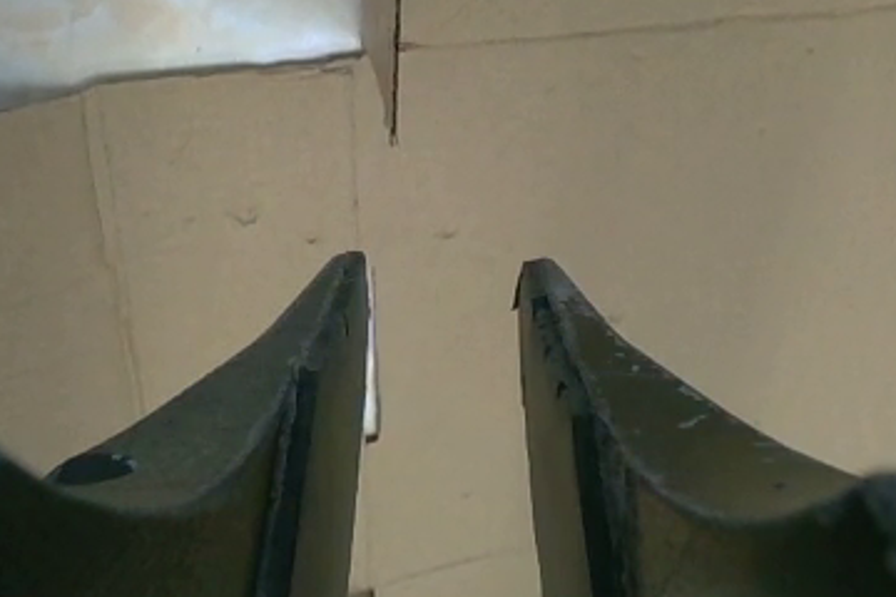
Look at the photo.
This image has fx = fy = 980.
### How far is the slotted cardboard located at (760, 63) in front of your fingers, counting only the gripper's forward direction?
roughly 12.1cm

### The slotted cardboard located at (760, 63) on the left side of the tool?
no

